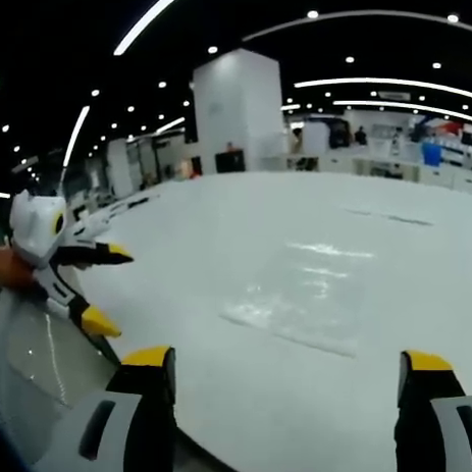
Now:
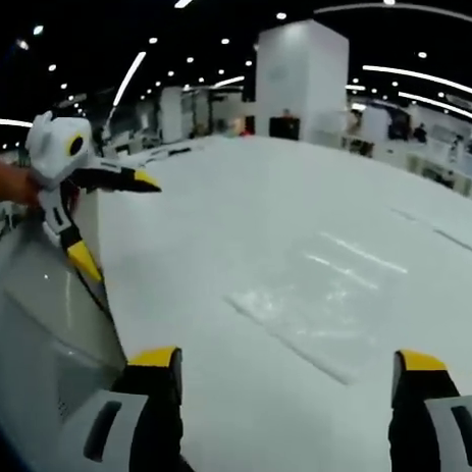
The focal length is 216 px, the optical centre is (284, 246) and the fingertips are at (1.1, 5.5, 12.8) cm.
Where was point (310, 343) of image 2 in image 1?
[304, 332]
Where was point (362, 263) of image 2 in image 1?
[332, 260]
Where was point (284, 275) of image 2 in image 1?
[265, 285]
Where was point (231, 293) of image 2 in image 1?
[222, 309]
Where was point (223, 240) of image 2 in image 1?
[203, 269]
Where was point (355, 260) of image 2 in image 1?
[324, 259]
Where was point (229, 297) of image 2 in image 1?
[221, 313]
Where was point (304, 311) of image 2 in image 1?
[291, 308]
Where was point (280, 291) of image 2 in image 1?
[265, 297]
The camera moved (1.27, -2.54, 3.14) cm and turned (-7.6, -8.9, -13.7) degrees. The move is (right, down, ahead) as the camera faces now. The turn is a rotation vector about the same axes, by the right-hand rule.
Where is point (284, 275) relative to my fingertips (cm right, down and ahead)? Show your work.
Same point in image 1: (265, 285)
Lens distortion: small
Corrected for the turn = (265, 285) rotated by (7.6, 8.9, 13.7) degrees = (293, 255)
Parallax in y = 255 - 275 = -20 px
Pixels from centre = 255 - 246 = 9 px
Depth = (focal length * move down - pixels from centre * move ahead) / parallax = (216 * (-2.54) - 9 * 3.14) / (-20) = (-548.64 - 28.26) / (-20) = -576.9 / (-20) = 28.8 cm
Right of the camera = (x - centre x) * depth / focal length = (284 - 284) * 28.8 / 216 = 0.0 cm
Down from the camera = (y - centre y) * depth / focal length = (275 - 246) * 28.8 / 216 = 3.9 cm
Offset = (right, down, depth) - fingertips = (0.0, 3.9, 28.8) - (1.1, 5.5, 12.8) = (-1.1, -1.6, 16.0) cm
If I closed now, would that point be between the fingertips? no
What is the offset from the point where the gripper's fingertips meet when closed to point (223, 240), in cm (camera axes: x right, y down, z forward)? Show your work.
Same point in image 1: (203, 269)
Lens distortion: too large to triangulate
Depth ~ 33.9 cm
Right of the camera ~ -9.8 cm
Down from the camera ~ -1.0 cm
Offset = (right, down, depth) - fingertips = (-9.8, -1.0, 33.9) - (1.1, 5.5, 12.8) = (-10.9, -6.5, 21.1) cm
If I closed now, would that point be between the fingertips? no
